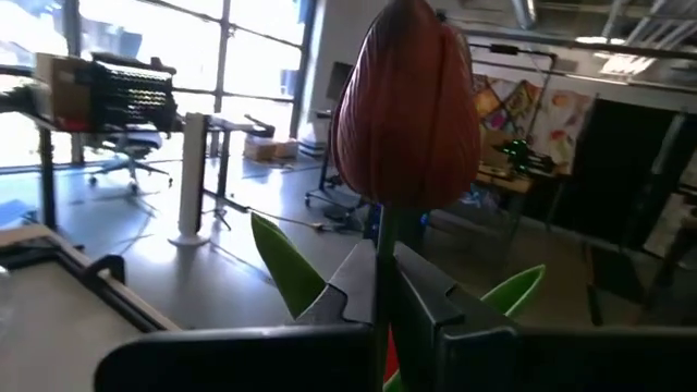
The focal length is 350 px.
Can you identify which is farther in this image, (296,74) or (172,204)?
(296,74)

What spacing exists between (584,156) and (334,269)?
3926mm

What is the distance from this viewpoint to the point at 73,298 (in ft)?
1.922

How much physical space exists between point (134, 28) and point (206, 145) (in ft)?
6.733

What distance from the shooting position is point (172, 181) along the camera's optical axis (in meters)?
3.445

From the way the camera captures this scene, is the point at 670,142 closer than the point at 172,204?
No

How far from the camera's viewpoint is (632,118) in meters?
4.397

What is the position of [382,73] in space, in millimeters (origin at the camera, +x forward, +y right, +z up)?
(77, 6, 27)

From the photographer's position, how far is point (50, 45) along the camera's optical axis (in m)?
2.962

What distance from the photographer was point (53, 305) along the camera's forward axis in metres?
0.564

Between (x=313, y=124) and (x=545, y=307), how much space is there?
13.655ft

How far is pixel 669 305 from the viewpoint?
3114mm

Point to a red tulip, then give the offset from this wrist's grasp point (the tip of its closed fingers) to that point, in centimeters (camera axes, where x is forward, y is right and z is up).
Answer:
[405,103], offset (-3.2, 0.0, 3.9)

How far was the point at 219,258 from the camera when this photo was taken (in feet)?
7.985

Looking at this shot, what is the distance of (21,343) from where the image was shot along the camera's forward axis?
48.8cm

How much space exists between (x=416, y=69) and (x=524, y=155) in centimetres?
346.0

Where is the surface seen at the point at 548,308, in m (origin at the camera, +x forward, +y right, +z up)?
(2.741, 1.513, -0.885)

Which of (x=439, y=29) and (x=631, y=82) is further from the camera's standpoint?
(x=631, y=82)
